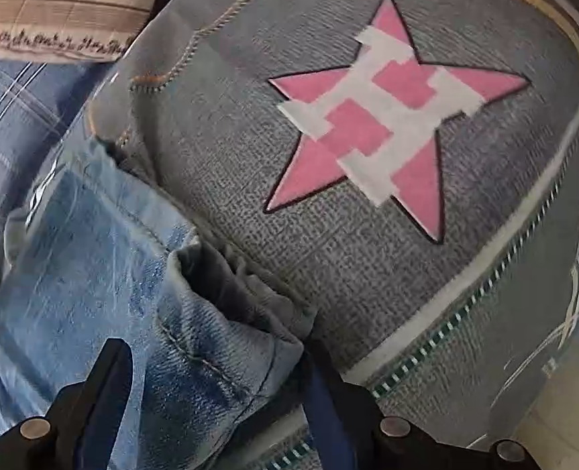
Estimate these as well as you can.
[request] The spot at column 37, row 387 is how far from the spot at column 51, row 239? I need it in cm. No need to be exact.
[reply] 7
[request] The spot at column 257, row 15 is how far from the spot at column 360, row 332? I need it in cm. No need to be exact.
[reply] 18
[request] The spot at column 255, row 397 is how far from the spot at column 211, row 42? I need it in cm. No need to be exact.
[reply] 20
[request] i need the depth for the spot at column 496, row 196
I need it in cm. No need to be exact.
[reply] 12
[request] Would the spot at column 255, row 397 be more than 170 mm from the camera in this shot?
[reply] No
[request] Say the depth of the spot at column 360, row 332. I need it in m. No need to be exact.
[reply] 0.13
